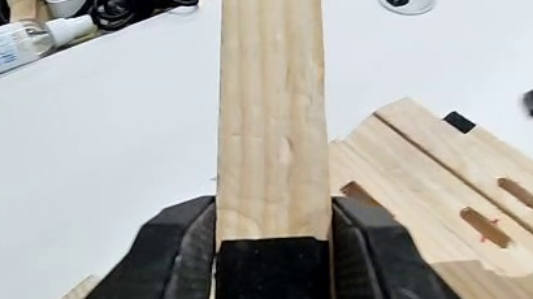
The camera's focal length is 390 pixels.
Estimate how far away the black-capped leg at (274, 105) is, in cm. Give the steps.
Real span: about 2.8 cm
Endpoints: (220, 105), (324, 105)
Span in the image = 324 - 220 = 104 px
Depth = focal length * real span / span in the image = 390 * 2.8 / 104 = 10.5 cm
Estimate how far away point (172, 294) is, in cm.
6.4
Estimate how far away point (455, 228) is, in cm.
23.8
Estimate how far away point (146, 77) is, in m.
0.35
